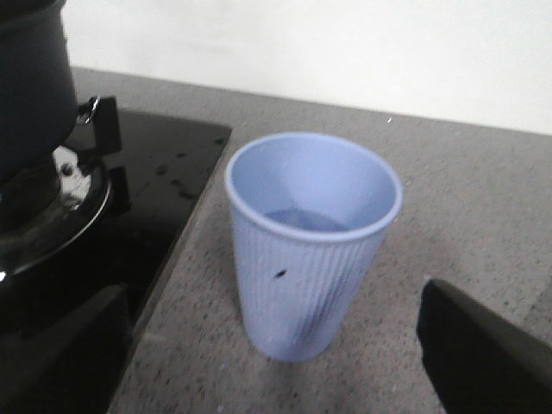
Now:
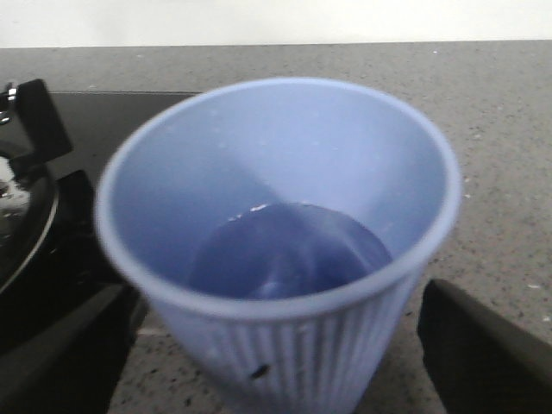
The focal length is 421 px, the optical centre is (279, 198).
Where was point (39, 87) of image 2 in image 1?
[112, 103]
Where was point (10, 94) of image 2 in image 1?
[94, 104]
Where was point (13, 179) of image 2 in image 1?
[77, 164]
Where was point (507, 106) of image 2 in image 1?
[432, 166]
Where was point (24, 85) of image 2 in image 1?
[103, 100]
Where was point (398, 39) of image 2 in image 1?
[364, 106]
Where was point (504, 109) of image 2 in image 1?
[430, 168]
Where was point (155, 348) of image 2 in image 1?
[182, 285]
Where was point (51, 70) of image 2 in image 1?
[91, 86]
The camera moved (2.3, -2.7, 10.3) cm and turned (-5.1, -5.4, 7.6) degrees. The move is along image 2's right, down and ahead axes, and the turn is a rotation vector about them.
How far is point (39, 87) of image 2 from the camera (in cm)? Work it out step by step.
Same point in image 1: (112, 103)
Lens distortion: small
Corrected for the turn = (112, 103) rotated by (5.1, 5.4, -7.6) degrees = (140, 87)
Disparity in x = 140 - 39 = 101 px
Pixels from centre = 140 - 279 = -139 px
Depth = (focal length * move right - pixels from centre * move ahead) / disparity = (421 * 2.3 - (-139) * 10.3) / 101 = (968.3 - (-1431.7)) / 101 = 2400 / 101 = 23.8 cm
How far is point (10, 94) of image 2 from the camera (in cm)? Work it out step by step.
Same point in image 1: (94, 104)
Lens distortion: small
Corrected for the turn = (94, 104) rotated by (5.1, 5.4, -7.6) degrees = (123, 91)
Disparity in x = 123 - 10 = 113 px
Pixels from centre = 123 - 279 = -156 px
Depth = (focal length * move right - pixels from centre * move ahead) / disparity = (421 * 2.3 - (-156) * 10.3) / 113 = (968.3 - (-1606.8)) / 113 = 2575.1 / 113 = 22.8 cm
